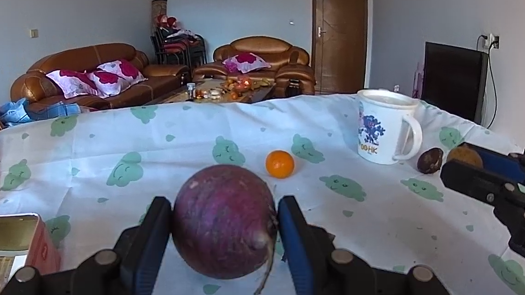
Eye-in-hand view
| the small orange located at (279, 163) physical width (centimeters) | 4 |
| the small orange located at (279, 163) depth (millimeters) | 342 |
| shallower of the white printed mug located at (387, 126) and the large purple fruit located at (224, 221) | large purple fruit |
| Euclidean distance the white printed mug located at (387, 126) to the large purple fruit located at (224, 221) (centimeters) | 34 |
